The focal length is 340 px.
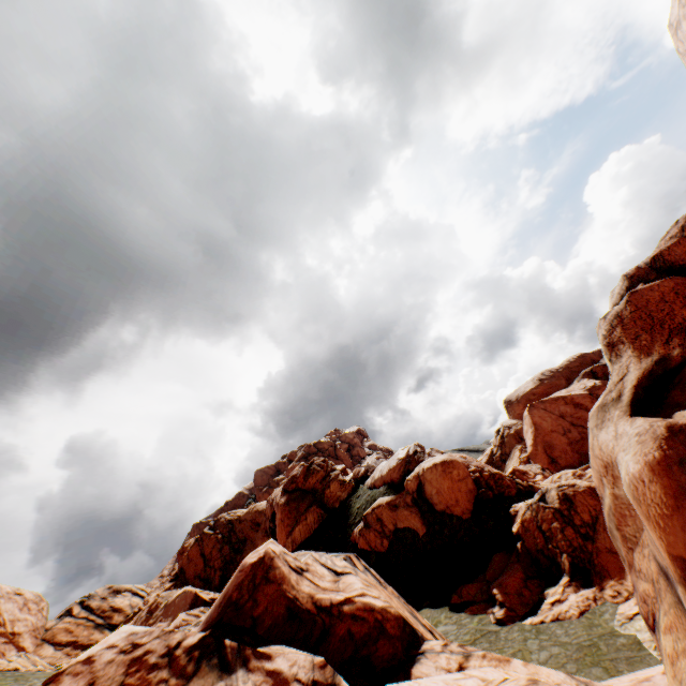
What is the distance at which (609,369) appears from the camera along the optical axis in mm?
11781

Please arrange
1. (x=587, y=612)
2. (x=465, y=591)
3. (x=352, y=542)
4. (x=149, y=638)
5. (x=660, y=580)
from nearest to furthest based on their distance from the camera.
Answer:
(x=660, y=580), (x=149, y=638), (x=587, y=612), (x=465, y=591), (x=352, y=542)

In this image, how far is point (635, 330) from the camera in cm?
1114

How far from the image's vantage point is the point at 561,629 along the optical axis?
17.0 metres

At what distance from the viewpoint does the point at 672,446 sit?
6.42m

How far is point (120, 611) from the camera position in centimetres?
6606

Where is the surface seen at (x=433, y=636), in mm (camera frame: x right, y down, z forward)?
(4233, 13702, 16031)

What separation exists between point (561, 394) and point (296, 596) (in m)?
60.6

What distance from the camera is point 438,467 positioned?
31.3 meters

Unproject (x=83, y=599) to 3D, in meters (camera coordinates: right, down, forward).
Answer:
(-51.06, 50.43, 67.38)

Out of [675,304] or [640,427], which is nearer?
[640,427]

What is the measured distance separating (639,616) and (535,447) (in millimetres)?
41036

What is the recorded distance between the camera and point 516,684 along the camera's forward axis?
605 centimetres

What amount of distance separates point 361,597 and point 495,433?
68645 millimetres

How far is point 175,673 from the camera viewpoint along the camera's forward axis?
318 inches

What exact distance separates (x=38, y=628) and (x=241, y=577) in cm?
8086

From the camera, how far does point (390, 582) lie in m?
29.1

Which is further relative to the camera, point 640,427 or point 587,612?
point 587,612

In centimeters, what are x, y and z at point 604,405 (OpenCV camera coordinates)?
(781, 188, 1027)

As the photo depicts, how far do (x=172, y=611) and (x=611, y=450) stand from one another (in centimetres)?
4277

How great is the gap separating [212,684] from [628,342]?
14.9 metres

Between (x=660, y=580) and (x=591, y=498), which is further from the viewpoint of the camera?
(x=591, y=498)

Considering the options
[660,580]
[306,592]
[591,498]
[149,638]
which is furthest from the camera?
[591,498]
